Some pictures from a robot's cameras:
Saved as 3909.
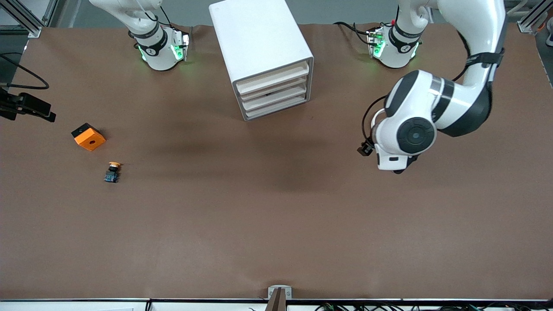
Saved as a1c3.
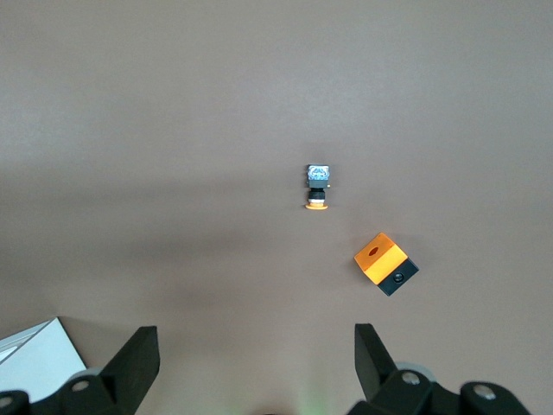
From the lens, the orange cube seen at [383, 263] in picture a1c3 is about fifty-six centimetres away.
